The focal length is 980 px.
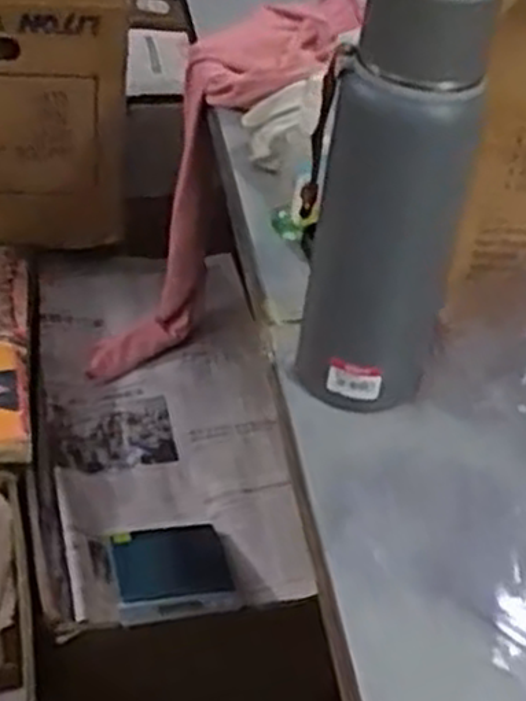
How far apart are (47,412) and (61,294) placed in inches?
8.13

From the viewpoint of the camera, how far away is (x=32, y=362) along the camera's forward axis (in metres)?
1.12

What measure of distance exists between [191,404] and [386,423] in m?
0.57

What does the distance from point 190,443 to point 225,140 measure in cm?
37.6

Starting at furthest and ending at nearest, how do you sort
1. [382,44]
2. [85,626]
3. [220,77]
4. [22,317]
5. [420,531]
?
[22,317]
[220,77]
[85,626]
[420,531]
[382,44]

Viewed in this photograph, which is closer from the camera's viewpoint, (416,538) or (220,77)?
(416,538)

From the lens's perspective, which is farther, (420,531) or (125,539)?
(125,539)

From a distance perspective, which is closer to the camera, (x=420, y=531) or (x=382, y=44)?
(x=382, y=44)

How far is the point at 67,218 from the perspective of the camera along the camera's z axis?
4.048 ft

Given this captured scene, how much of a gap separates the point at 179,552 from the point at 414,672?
1.734 ft

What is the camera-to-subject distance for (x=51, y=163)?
115.5cm

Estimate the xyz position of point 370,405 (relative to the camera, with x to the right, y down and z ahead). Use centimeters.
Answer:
(6.9, 3.4, 63.6)

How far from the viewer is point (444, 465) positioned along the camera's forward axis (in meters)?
0.58

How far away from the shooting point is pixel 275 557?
98.6 cm

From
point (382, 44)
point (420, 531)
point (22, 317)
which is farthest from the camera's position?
point (22, 317)

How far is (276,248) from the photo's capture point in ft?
2.62

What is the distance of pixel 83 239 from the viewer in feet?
4.13

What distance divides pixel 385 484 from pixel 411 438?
4.1 centimetres

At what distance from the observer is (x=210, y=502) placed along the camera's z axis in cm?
104.8

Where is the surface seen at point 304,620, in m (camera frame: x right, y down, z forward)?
(0.037, 0.242, 0.914)

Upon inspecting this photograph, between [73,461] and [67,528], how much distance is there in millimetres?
118

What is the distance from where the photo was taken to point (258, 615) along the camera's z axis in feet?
2.97

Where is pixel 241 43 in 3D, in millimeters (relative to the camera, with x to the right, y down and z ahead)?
(-26, -354, 1103)
